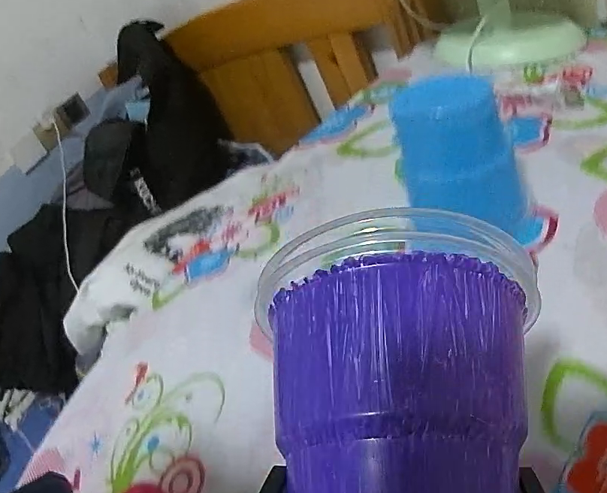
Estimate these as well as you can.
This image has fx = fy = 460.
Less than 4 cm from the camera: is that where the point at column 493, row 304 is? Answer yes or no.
No.
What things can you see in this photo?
Purple cup, blue cup, patterned cloth, wooden slatted furniture, dark clothing or bags, white cable, pale green round base
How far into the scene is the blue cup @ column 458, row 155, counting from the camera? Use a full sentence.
The camera is separated from the blue cup @ column 458, row 155 by 21 cm.
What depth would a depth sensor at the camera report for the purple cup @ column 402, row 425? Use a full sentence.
From where the picture was taken, the purple cup @ column 402, row 425 is about 8 cm away.
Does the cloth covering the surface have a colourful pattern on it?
Yes, it does.
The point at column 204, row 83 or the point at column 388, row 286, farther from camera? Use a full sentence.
In terms of distance to the camera, between the point at column 204, row 83 and the point at column 388, row 286 the larger belongs to the point at column 204, row 83.
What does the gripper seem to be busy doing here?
Handling cups, perhaps to move or stack them
